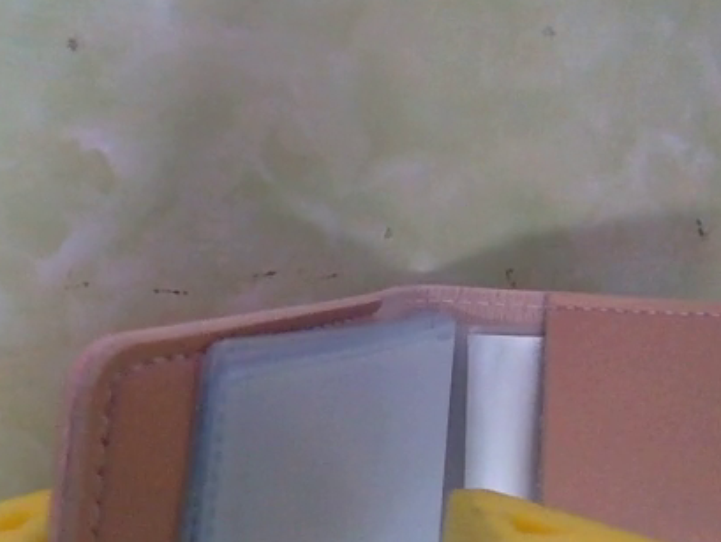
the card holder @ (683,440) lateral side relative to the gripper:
right
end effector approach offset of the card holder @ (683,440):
2.1 centimetres
